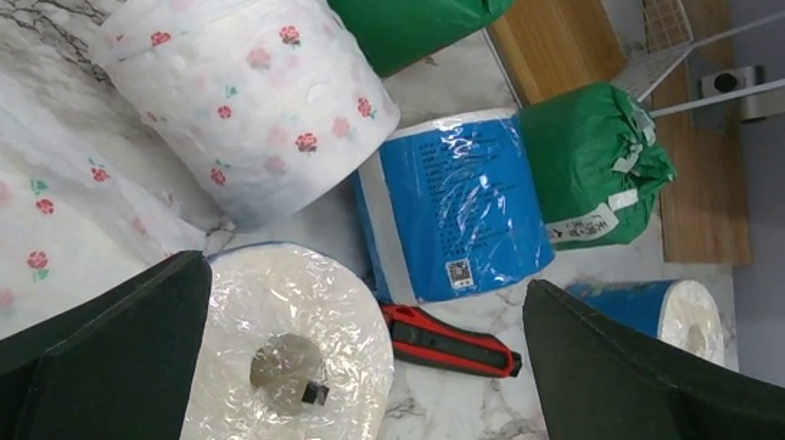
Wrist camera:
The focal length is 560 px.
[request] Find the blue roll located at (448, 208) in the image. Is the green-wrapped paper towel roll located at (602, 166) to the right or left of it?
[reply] Right
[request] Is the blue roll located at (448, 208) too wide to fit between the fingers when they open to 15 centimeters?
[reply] No
